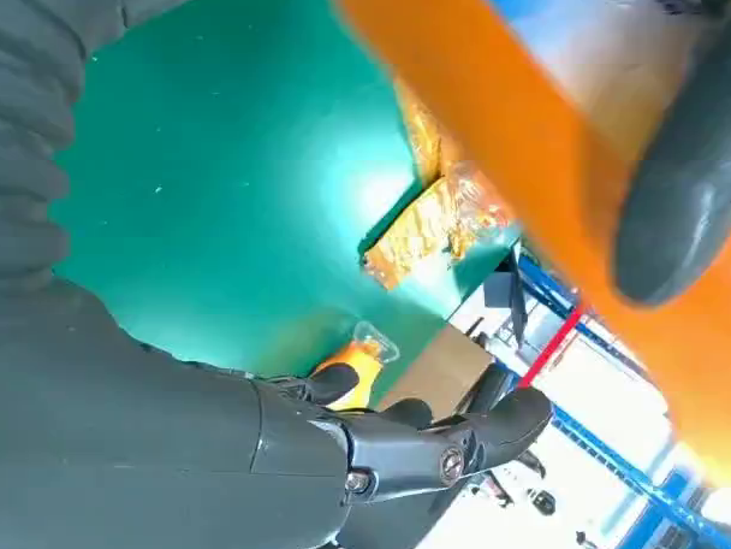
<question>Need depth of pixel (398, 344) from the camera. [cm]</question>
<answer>81.6 centimetres</answer>
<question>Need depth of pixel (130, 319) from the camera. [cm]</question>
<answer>35.3 centimetres</answer>
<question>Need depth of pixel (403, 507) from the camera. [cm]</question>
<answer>118.3 centimetres</answer>
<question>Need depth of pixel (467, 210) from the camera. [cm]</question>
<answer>67.2 centimetres</answer>
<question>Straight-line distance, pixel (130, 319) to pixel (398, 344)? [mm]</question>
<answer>512 millimetres</answer>
